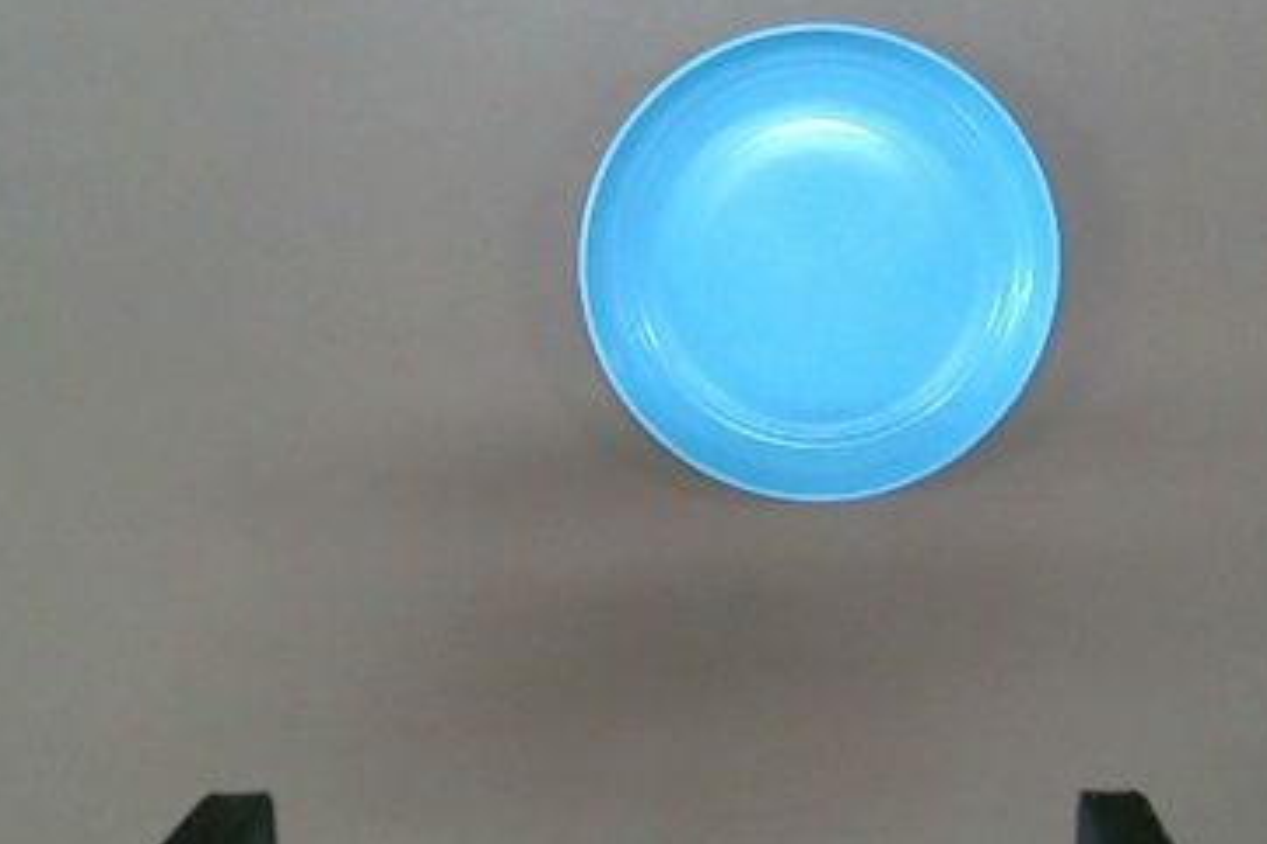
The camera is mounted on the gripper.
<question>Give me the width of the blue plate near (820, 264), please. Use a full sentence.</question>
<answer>The real width of the blue plate near (820, 264) is roughly 20 cm.</answer>
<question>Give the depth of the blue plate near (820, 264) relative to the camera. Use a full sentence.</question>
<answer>Looking through the camera, the blue plate near (820, 264) is about 58 cm away.</answer>
